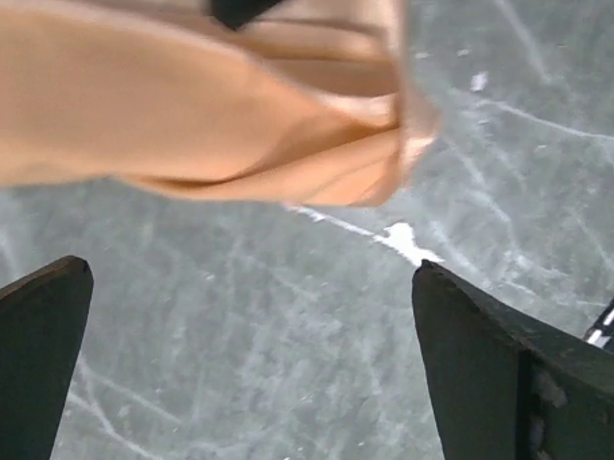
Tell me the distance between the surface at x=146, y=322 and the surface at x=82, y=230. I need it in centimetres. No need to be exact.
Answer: 6 cm
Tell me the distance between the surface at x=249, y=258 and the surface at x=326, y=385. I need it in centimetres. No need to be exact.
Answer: 9 cm
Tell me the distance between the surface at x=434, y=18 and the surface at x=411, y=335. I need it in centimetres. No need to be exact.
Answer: 16 cm
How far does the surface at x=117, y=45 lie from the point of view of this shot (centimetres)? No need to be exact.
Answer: 22 cm
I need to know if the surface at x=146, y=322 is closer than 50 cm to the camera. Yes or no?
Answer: yes
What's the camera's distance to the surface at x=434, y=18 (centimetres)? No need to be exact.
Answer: 24 cm
